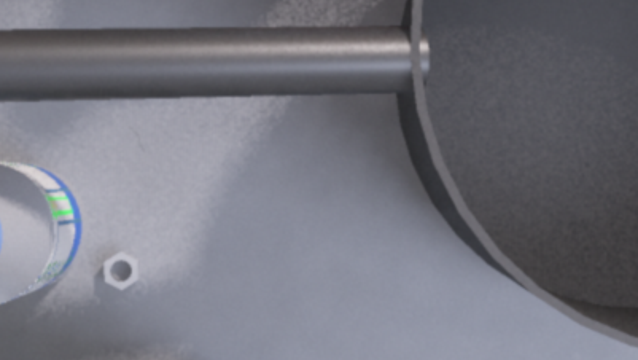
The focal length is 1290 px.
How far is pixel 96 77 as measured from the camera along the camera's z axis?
38.8 cm

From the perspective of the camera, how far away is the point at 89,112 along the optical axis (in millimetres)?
519

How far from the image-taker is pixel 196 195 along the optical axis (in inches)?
20.45

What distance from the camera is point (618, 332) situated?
406 mm

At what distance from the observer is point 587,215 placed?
1.696 ft

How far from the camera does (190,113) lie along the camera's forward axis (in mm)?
520

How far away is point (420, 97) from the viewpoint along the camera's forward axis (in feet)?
1.330

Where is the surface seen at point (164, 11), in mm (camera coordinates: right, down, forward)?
(-62, -67, 520)

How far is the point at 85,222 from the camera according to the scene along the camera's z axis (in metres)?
0.512
